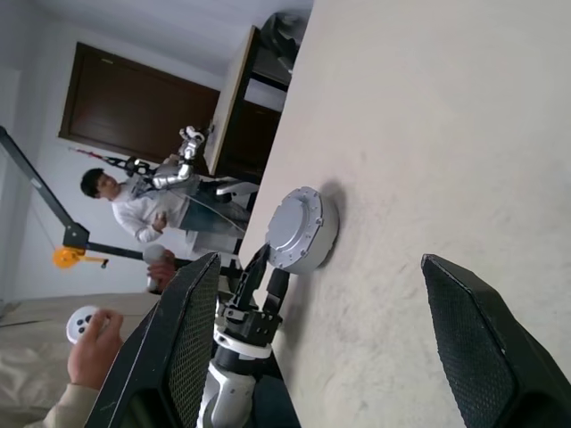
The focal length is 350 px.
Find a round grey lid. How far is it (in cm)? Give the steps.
Position in the image: (296, 222)
Opposite edges: (274, 265), (313, 190)
Span in pixels = √((313 - 274)² + (265 - 190)²) = 85 px
Actual span ≈ 9.2 cm
Distance from the camera = focal length · actual span / span in pixels = 350 · 9.2 / 85 = 37.9 cm
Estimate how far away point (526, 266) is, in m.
0.171
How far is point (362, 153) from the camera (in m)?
0.351
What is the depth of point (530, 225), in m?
0.175
